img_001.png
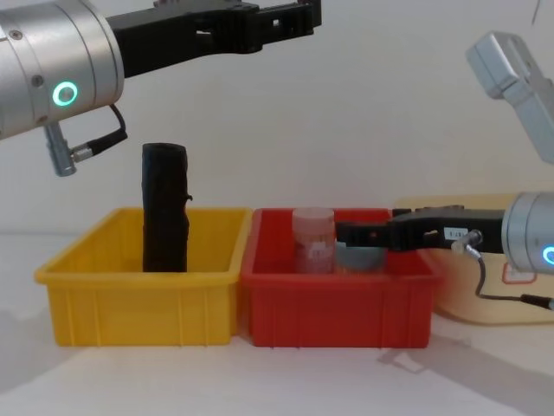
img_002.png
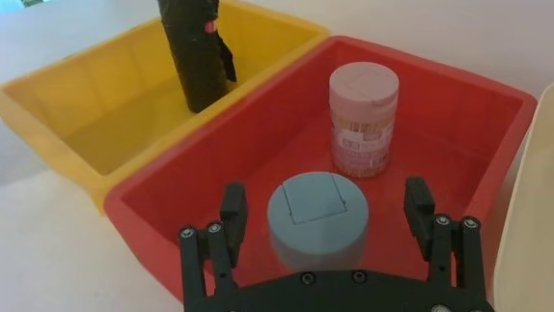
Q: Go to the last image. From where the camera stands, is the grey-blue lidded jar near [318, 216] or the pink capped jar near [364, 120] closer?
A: the grey-blue lidded jar
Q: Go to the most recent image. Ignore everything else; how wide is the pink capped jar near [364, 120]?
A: approximately 4.6 cm
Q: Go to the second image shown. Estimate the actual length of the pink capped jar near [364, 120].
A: approximately 9.0 cm
